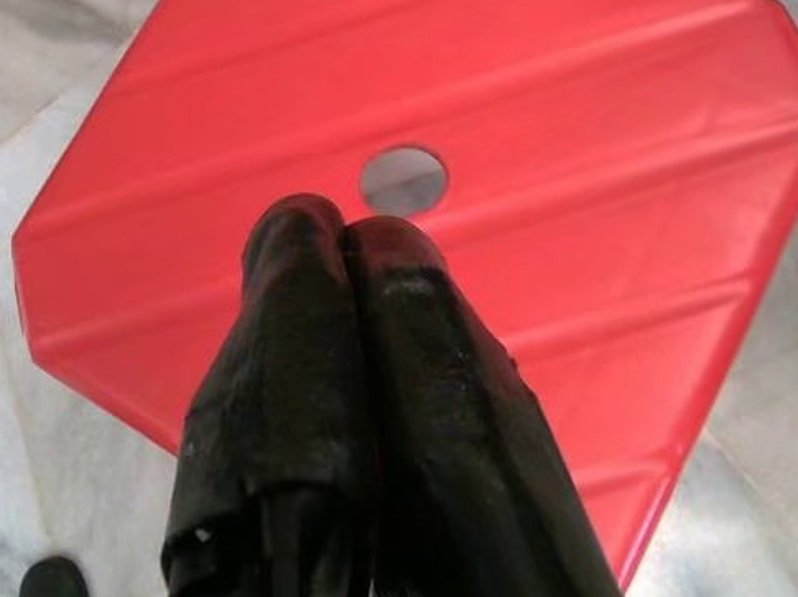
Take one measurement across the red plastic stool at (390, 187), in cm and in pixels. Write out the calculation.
Actual size ~ 26.6 cm
Edge pixels: (119, 65), (739, 346)
Size in the image = sqrt((739 - 119)**2 + (346 - 65)**2) = 681 px
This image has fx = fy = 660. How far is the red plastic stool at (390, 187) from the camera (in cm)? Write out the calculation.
Depth = focal length * actual size / size in the image = 660 * 26.6 / 681 = 25.8 cm
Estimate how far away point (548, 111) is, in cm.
25.5
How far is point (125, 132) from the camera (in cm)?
27.9
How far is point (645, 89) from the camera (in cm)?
25.2
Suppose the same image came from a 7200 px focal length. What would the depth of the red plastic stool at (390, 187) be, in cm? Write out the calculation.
Depth = focal length * actual size / size in the image = 7200 * 26.6 / 681 = 281.2 cm
